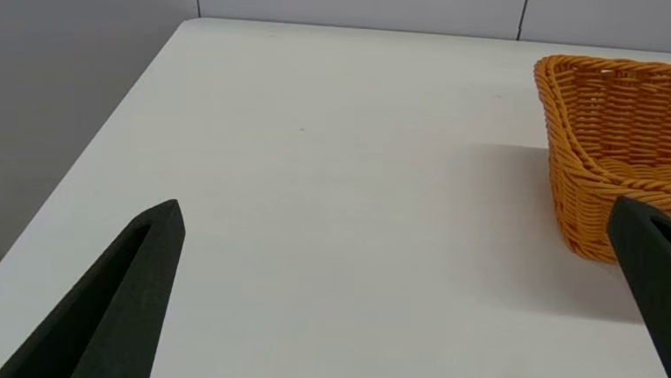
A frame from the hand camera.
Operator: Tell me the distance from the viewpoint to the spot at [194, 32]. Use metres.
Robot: 0.69 metres.
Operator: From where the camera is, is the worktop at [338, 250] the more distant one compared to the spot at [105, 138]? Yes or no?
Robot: No.
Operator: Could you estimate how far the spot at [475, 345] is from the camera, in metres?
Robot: 0.33 metres.
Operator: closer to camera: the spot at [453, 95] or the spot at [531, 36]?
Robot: The spot at [453, 95].
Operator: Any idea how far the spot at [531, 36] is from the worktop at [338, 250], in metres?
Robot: 0.46 metres.
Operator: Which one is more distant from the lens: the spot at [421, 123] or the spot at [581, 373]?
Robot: The spot at [421, 123].
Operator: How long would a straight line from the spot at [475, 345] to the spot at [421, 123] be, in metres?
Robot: 0.26 metres.
